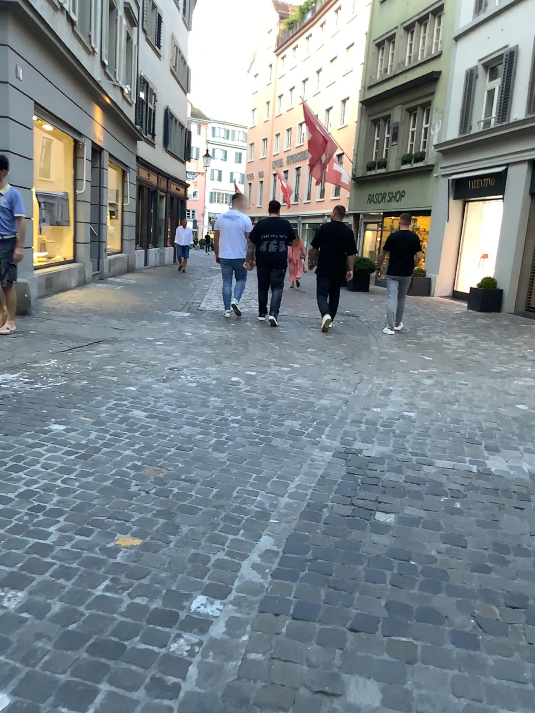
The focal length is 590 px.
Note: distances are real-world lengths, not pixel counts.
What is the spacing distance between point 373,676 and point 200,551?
0.86 meters

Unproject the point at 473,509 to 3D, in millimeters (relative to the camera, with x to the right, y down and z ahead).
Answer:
(1016, 789, 2902)

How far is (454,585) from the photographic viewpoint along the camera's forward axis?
2.23 m

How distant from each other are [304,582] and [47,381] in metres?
2.95

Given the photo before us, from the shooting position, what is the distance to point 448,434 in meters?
4.06

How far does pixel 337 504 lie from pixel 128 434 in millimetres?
1368

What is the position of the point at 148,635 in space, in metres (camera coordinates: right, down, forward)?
(-0.37, 0.89, 1.84)

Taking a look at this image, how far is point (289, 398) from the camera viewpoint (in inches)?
185

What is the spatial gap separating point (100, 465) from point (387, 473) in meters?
1.56

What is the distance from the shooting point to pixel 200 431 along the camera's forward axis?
3.75 meters

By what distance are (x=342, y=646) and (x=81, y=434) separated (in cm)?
214

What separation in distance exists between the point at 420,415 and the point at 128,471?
7.74 ft

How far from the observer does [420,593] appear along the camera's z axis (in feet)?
7.10

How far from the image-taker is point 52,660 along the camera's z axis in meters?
1.70

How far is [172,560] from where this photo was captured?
7.46 ft

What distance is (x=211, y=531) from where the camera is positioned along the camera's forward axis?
2.53m

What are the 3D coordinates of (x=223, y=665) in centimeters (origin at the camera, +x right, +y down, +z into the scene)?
(-13, 94, 175)

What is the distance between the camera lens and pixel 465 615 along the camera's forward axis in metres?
2.05
